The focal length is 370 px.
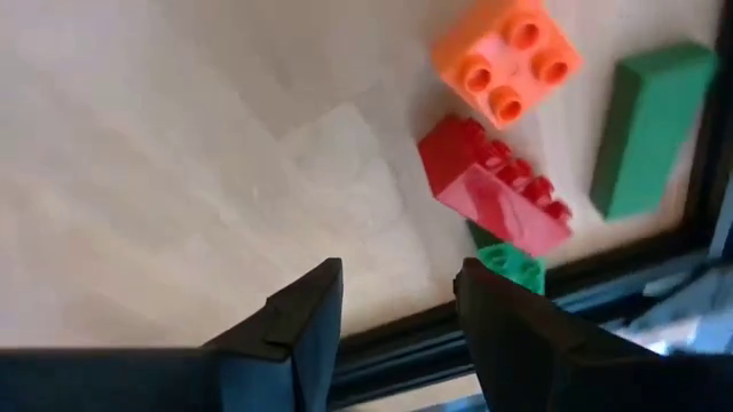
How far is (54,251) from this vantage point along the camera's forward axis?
175 millimetres

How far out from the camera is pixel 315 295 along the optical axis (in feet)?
0.254

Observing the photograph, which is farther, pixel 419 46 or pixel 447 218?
pixel 447 218

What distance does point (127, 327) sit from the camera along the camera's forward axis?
0.226 metres

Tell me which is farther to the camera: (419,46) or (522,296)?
(419,46)

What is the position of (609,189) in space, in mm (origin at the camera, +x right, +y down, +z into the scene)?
(108, -9, 163)

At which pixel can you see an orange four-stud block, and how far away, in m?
(506,60), 0.109 m

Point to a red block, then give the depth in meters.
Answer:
(493, 189), 0.132 meters

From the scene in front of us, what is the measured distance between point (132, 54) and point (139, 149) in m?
0.038

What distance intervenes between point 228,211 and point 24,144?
2.96 inches

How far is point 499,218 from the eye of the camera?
0.460ft

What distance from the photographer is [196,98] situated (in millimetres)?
129

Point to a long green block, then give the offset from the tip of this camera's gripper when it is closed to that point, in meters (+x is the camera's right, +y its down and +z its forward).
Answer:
(651,126), offset (0.096, -0.049, 0.028)

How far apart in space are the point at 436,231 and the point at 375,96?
0.083m

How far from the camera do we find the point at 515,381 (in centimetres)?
7.3

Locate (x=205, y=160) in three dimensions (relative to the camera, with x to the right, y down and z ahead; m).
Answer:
(-0.064, -0.019, 0.147)

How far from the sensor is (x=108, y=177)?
0.488ft

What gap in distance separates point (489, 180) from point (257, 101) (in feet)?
0.285

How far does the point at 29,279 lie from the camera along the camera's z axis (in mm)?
187

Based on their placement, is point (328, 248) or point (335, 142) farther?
point (328, 248)
